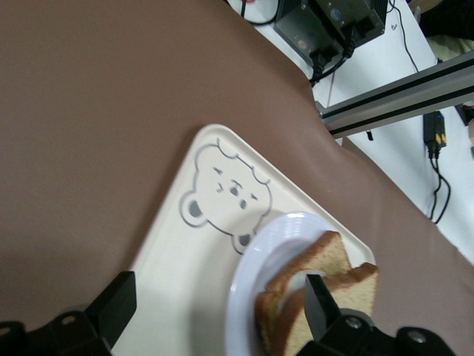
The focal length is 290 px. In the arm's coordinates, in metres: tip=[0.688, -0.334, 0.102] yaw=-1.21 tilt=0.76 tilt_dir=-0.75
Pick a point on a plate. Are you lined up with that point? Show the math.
Plate: at (248, 297)
Going straight down, the gripper lands at: (147, 277)
Error right in the picture ≈ 0.094 m
Error up in the picture ≈ -0.025 m
Picture right, in the arm's axes = (cos(yaw), sin(yaw)) = (cos(-1.21), sin(-1.21)) = (0.353, -0.936)
Picture up, in the arm's axes = (-sin(yaw), cos(yaw)) = (0.936, 0.353)
Move = error right × picture right + error up × picture up = 0.094 × (0.353, -0.936) + (-0.025) × (0.936, 0.353) = (0.010, -0.097) m
Target = tip + move = (0.688, -0.334) + (0.010, -0.097) = (0.698, -0.431) m
Length of the move = √(0.010² + (-0.097)²) = 0.098 m
Lined up (within 0.02 m)? 0.098 ≥ 0.02, so no
